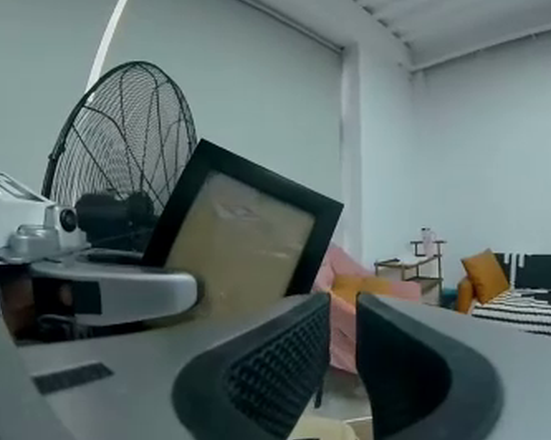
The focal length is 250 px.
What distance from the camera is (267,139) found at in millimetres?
1621

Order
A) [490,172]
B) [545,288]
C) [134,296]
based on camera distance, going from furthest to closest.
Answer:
[490,172]
[545,288]
[134,296]

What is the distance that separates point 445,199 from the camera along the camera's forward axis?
80.71 inches

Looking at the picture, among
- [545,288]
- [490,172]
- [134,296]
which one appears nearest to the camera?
[134,296]

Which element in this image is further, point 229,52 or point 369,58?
point 369,58

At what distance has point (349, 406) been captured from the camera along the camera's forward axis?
122.4cm

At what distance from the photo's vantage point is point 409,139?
2159 millimetres

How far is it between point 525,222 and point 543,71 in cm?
140.4

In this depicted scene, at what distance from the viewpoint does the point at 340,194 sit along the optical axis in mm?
1951

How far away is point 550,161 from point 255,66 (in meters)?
2.484

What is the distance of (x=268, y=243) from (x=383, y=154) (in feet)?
6.765

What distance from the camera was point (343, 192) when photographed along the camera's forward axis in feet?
6.405

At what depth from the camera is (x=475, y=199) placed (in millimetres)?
1807

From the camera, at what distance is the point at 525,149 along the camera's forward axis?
1.385m

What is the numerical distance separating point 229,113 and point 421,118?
2.041 metres

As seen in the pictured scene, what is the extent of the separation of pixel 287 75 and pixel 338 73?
58.4cm

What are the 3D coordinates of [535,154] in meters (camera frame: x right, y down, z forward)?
(2.138, -0.476, 1.319)

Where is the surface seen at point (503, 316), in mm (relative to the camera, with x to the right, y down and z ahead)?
(1445, 725, 1198)

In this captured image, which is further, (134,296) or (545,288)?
(545,288)

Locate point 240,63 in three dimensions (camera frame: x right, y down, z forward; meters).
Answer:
(-0.275, -1.019, 1.491)

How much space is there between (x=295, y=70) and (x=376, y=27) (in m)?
1.017

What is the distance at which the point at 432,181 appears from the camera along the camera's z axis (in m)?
2.157

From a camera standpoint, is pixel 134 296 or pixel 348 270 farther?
pixel 348 270
